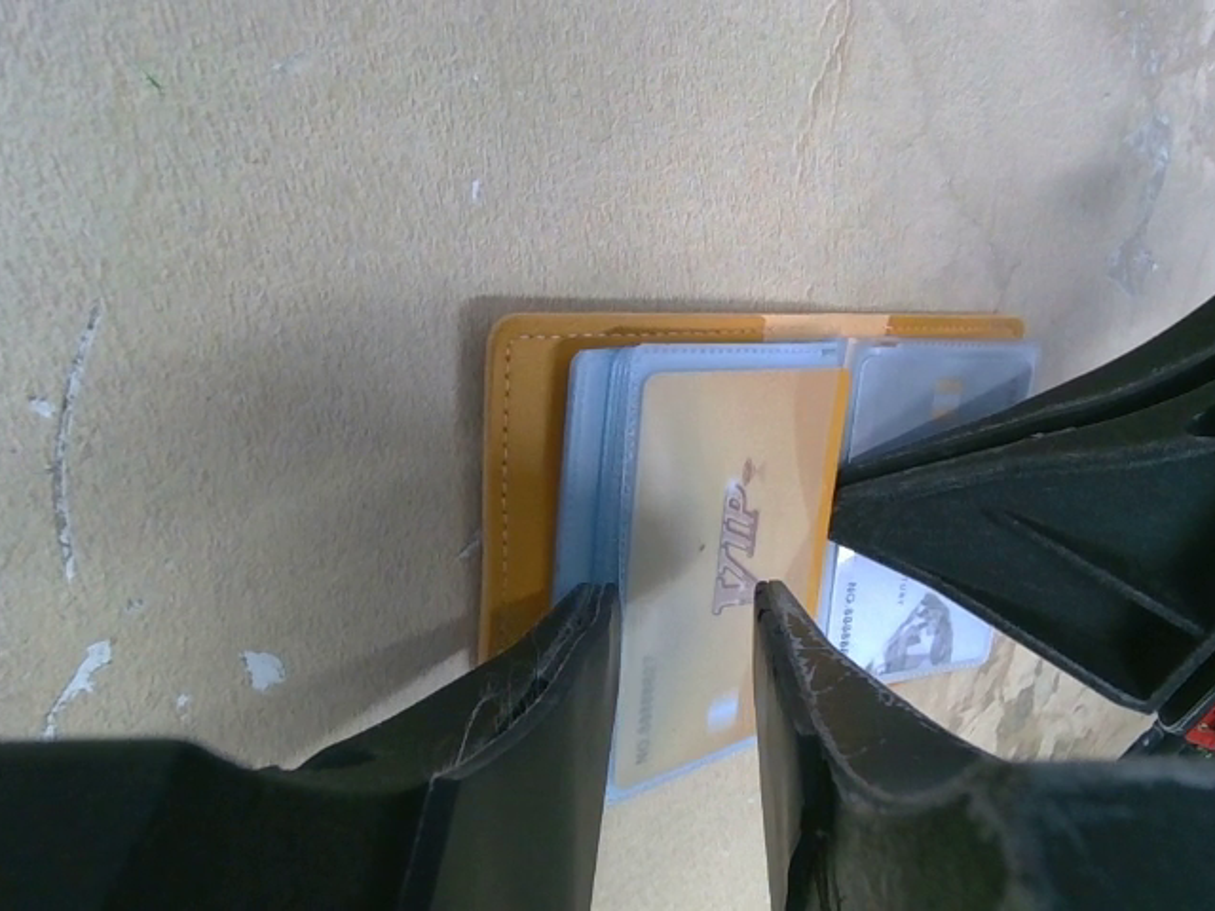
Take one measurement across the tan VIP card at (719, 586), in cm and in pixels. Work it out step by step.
Physical span ~ 8.5 cm
Opposite edges: (697, 762), (746, 372)
Span in pixels = sqrt((746 - 697)**2 + (762 - 372)**2) = 393 px
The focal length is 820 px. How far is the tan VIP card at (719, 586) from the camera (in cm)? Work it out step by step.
Distance from the camera = focal length * physical span / span in pixels = 820 * 8.5 / 393 = 17.7 cm
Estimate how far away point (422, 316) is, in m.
0.126
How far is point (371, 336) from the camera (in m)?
0.122
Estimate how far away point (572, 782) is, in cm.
9.8
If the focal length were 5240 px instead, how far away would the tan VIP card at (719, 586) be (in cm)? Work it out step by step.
Distance from the camera = focal length * physical span / span in pixels = 5240 * 8.5 / 393 = 113.3 cm
